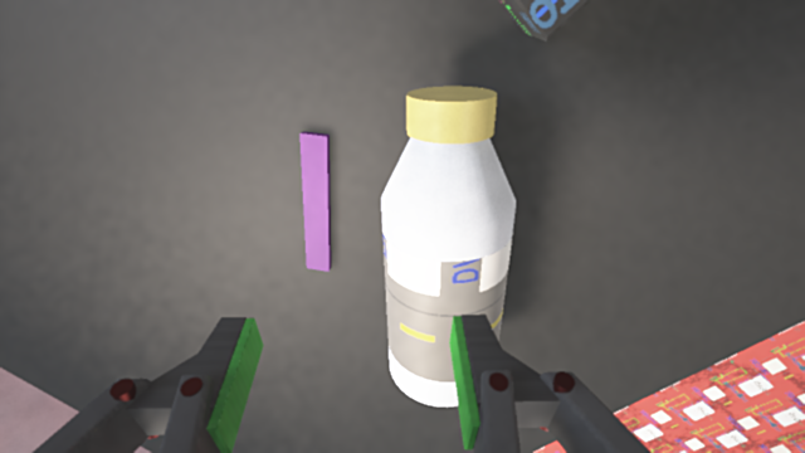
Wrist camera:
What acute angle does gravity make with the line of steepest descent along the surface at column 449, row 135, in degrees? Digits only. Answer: 88
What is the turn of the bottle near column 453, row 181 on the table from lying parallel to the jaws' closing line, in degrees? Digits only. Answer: 88
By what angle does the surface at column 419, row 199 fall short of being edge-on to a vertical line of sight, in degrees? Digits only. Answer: 55
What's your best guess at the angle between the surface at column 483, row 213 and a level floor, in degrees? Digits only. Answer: 42
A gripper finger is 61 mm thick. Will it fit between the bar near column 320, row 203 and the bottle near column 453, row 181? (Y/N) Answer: N
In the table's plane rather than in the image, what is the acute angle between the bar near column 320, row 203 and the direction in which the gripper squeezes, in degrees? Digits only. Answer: 86
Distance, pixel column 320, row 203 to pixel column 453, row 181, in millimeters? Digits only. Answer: 80
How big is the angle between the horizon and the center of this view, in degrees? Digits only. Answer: 60
